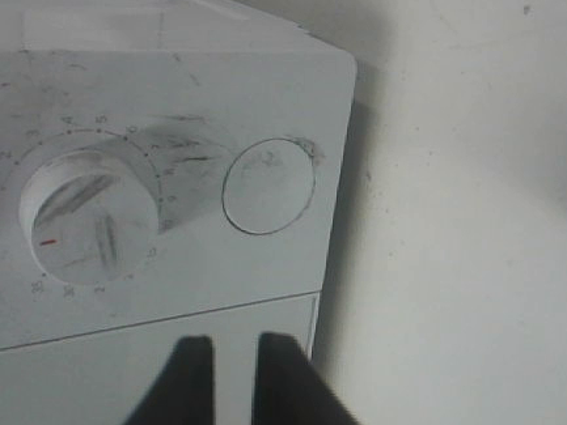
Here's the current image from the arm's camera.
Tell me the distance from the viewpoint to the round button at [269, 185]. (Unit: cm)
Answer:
approx. 22.2 centimetres
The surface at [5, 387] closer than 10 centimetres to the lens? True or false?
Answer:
false
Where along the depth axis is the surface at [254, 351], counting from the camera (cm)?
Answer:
approx. 25.0 centimetres
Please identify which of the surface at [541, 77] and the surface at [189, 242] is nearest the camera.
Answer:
the surface at [541, 77]
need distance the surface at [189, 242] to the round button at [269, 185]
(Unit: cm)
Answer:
approx. 3.3 centimetres
